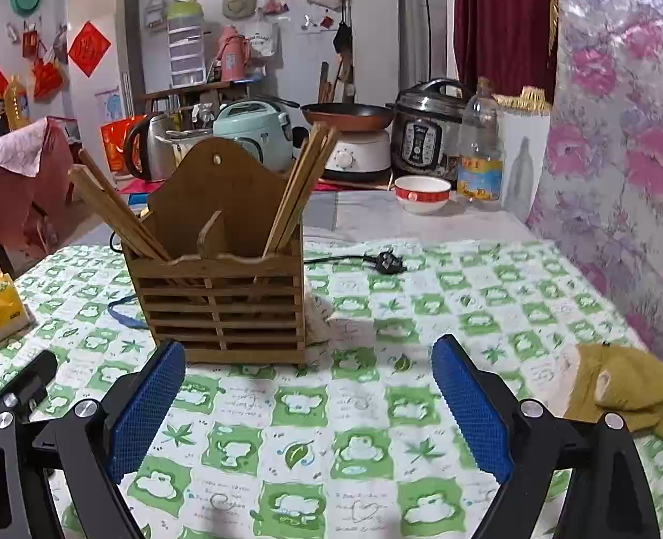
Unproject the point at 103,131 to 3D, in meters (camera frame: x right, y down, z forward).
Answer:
(-1.424, -0.853, 1.573)

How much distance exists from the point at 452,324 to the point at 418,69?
214.6 cm

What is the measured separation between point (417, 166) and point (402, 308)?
0.55 metres

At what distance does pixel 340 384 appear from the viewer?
269mm

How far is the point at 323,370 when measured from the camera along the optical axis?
0.936ft

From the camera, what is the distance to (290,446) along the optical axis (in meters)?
0.22

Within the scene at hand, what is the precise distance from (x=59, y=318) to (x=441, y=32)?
2.45m

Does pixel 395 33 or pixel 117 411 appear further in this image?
pixel 395 33

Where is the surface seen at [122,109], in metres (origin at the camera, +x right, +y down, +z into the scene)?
(-1.469, -1.119, 1.784)

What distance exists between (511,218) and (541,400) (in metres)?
0.50

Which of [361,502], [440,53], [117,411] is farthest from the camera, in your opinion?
[440,53]

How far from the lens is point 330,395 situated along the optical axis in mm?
258

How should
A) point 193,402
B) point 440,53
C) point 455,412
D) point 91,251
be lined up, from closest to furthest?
point 455,412 → point 193,402 → point 91,251 → point 440,53

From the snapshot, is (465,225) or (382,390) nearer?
(382,390)

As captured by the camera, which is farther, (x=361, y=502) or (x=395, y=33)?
(x=395, y=33)

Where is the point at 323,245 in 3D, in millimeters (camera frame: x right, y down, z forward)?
(-13, -39, 524)

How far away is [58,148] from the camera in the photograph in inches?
51.62

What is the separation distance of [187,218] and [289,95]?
2.21 metres

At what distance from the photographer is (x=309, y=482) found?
19.0cm

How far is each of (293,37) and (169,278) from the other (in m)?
2.29

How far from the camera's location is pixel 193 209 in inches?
10.61

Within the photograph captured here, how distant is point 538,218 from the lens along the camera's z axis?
0.61 metres

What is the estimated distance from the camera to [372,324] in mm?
342
